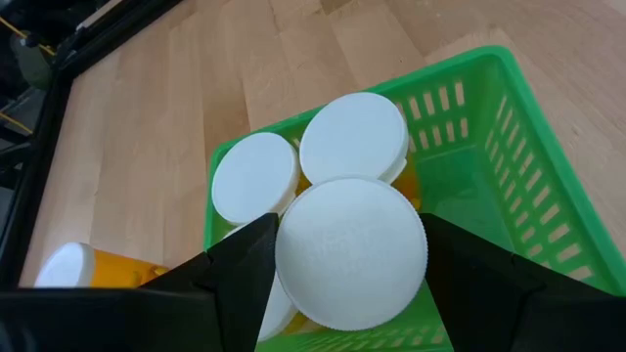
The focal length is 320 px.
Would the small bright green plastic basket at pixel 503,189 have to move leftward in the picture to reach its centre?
yes
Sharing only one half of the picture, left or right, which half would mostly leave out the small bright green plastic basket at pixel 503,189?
left
